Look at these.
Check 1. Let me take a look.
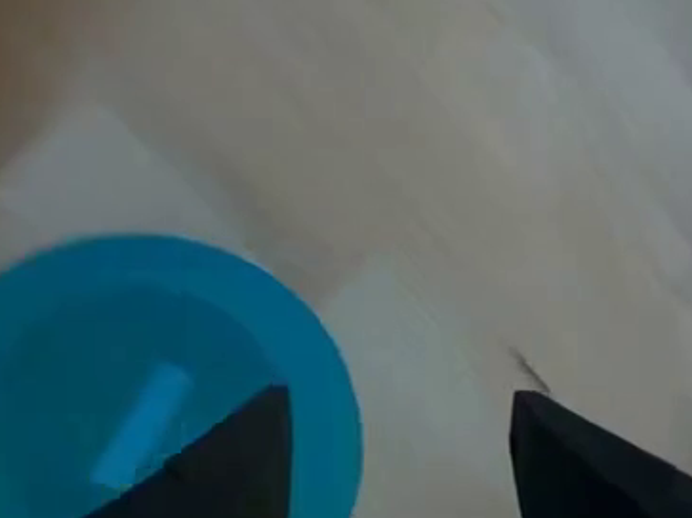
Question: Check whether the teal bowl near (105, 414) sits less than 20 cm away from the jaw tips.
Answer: Yes.

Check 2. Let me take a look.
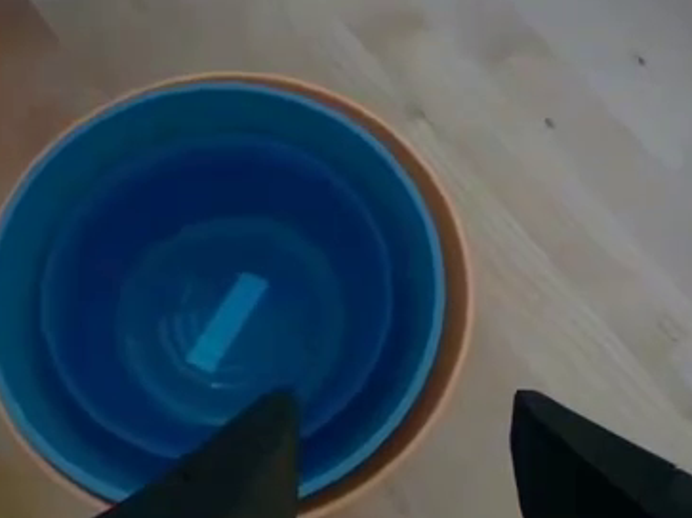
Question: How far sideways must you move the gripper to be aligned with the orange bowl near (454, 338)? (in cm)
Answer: 3.0 cm to the right.

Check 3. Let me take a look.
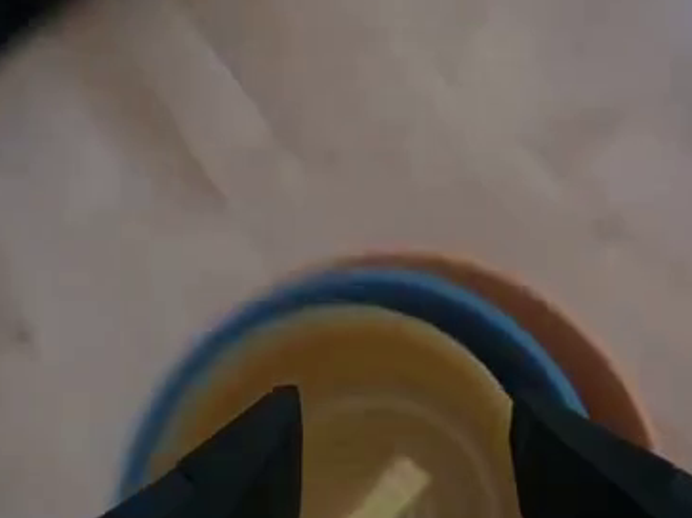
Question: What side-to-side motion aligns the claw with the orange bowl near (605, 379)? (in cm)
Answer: 6.2 cm to the right.

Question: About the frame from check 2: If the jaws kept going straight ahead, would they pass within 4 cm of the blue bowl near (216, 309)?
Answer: No.

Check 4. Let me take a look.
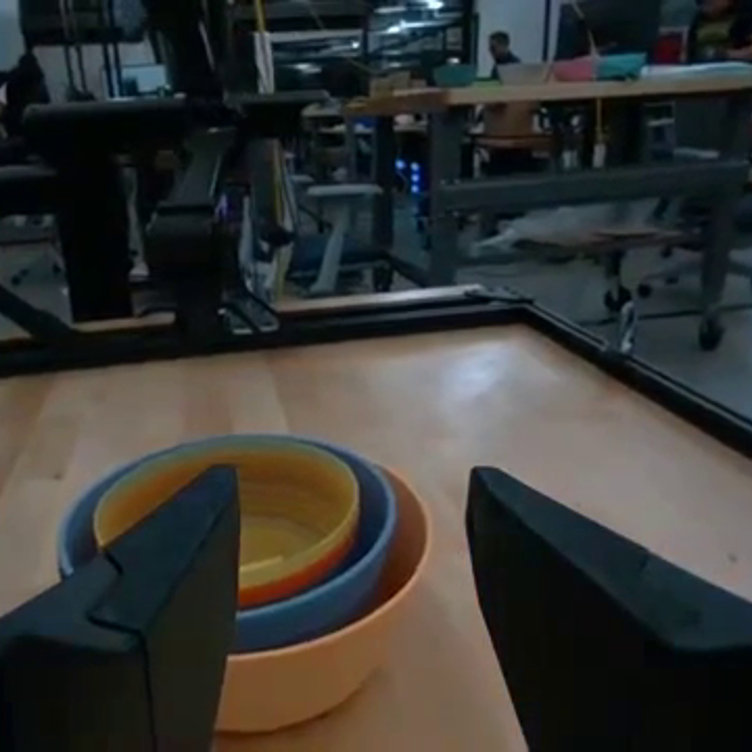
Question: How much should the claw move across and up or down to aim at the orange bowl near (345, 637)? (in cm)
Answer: 1.3 cm to the right, then 11.8 cm down.

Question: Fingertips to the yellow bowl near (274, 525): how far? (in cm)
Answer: About 24.1 cm.

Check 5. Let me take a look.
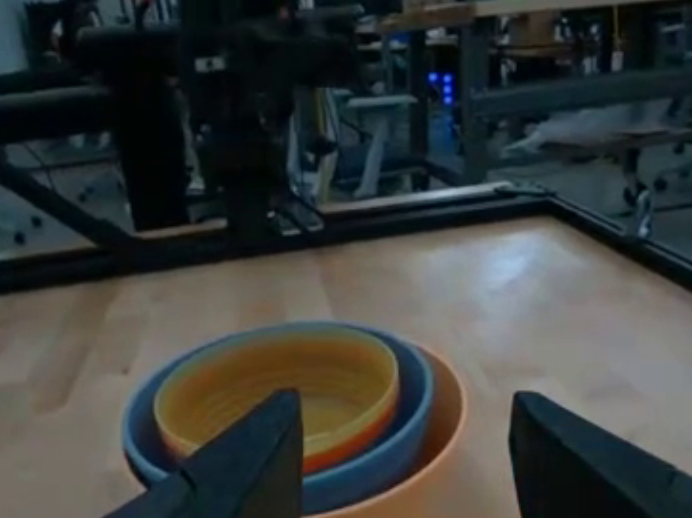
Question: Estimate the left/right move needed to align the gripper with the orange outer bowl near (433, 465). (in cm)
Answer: 2.8 cm to the right.

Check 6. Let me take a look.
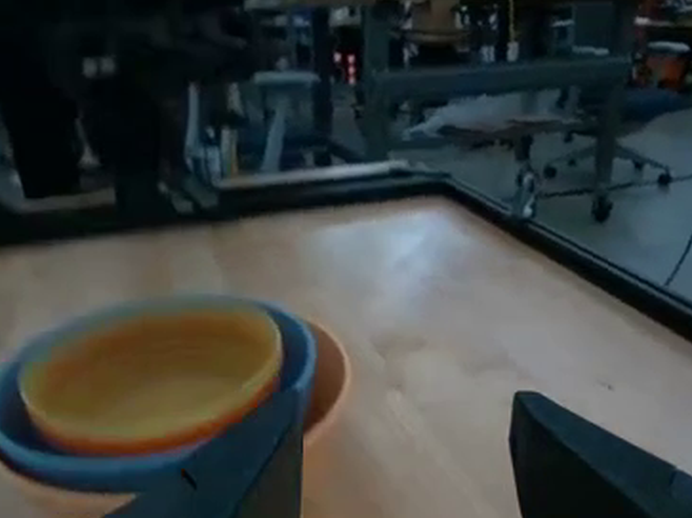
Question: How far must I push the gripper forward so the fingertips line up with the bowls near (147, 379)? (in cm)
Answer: About 20.0 cm.

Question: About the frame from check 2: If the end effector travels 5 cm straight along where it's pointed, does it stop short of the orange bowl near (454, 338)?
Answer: Yes.

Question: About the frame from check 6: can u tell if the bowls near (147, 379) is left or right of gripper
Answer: Left.

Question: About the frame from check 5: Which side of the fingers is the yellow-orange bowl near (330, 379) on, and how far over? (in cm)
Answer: 1.5 cm to the left.

